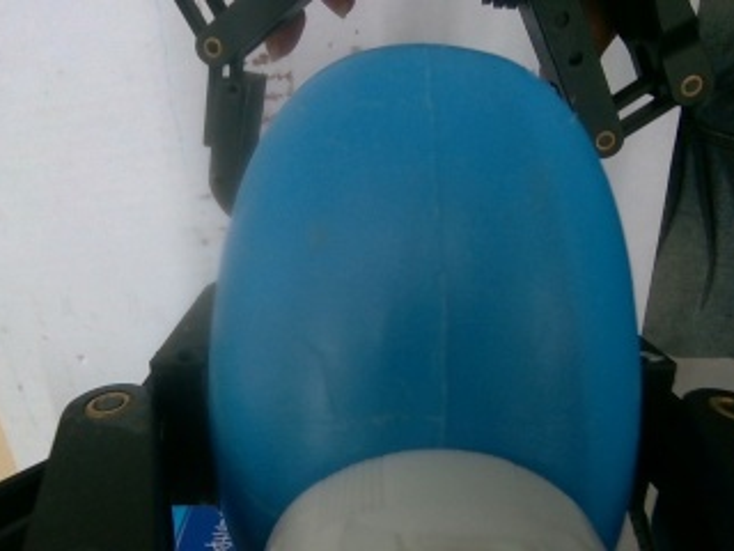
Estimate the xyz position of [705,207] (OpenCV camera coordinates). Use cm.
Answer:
(27.4, -5.5, 41.9)

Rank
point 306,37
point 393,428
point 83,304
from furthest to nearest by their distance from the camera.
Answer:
1. point 83,304
2. point 306,37
3. point 393,428

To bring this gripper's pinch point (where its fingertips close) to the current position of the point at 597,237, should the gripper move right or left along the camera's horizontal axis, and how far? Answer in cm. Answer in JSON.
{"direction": "right", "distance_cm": 2.9}

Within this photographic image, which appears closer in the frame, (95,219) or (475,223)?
(475,223)

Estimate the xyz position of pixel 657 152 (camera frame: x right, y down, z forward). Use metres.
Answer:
(0.171, -0.073, 0.304)

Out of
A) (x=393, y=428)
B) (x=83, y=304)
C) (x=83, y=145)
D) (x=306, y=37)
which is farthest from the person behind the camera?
(x=83, y=304)

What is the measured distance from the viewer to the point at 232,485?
0.069 meters

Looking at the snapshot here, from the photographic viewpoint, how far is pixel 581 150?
74 mm

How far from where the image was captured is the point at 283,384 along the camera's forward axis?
6.6 centimetres

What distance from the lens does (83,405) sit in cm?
7.1

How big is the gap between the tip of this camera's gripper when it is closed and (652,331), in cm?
44.5

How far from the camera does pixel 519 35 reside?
0.936ft

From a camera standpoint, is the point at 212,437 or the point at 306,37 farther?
the point at 306,37

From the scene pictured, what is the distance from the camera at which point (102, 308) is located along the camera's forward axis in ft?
1.186

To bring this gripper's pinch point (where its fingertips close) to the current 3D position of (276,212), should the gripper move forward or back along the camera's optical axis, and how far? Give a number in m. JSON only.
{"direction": "back", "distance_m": 0.043}

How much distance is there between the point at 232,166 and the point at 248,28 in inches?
1.58

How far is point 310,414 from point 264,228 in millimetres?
27

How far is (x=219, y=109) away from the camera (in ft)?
0.471

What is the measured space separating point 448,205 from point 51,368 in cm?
42.0

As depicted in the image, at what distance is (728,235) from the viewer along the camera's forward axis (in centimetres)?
41.1

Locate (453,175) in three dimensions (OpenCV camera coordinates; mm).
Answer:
(12, -14, 70)

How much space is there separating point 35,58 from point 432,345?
13.93 inches

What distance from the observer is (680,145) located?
17.12 inches

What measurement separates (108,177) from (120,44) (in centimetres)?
8.5

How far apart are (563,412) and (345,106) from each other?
0.172 feet

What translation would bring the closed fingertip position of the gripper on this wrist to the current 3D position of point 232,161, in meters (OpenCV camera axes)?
(-0.045, -0.043, 0.039)

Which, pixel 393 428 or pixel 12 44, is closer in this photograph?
pixel 393 428
